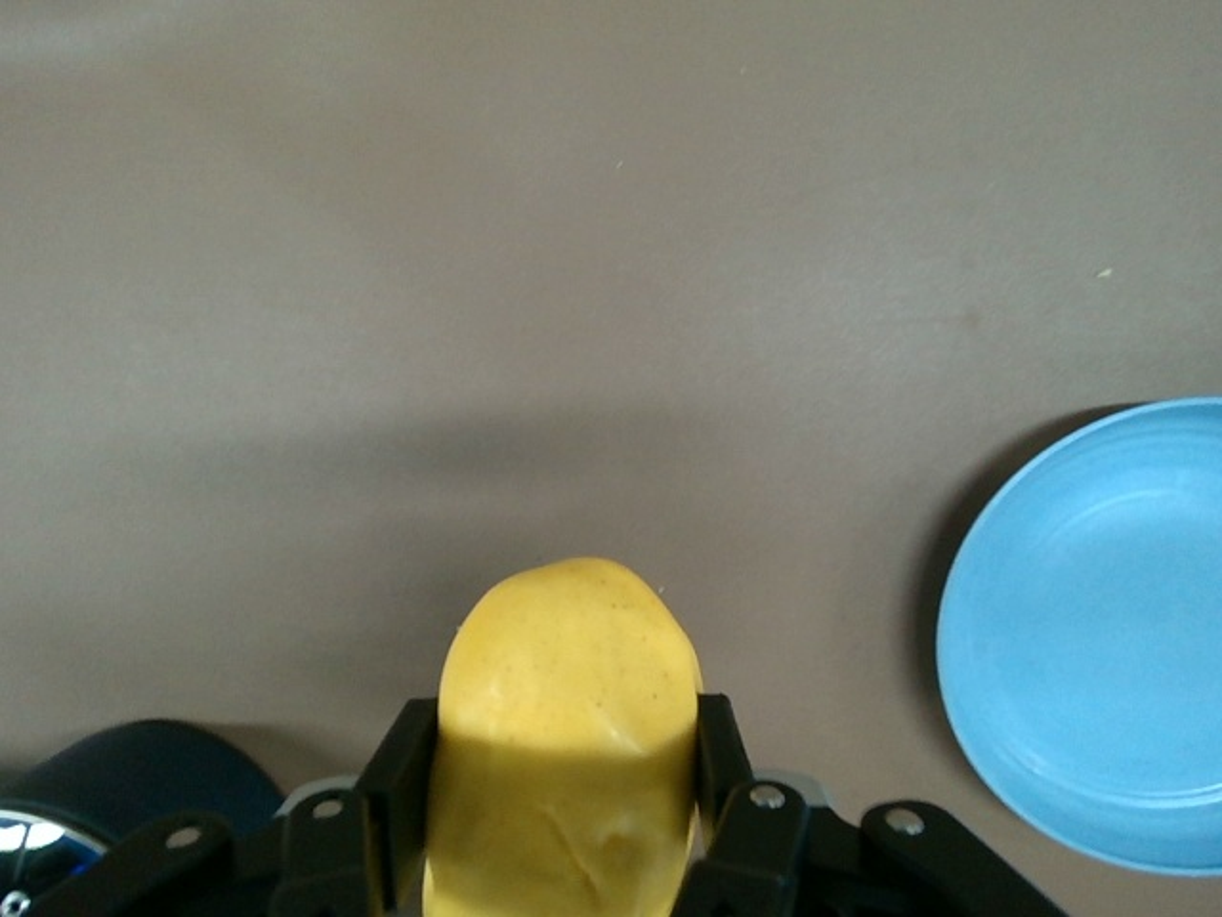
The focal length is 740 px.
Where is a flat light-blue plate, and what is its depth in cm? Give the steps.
Position in the image: (1096, 629)
Edges: (1078, 430), (1078, 851)
Span in pixels = 851 - 430 = 421 px
True span ≈ 17.9 cm
Distance = focal length × true span / span in pixels = 740 × 17.9 / 421 = 31.5 cm
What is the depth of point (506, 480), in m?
0.344
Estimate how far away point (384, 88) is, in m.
0.332
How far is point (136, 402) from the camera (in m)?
0.361
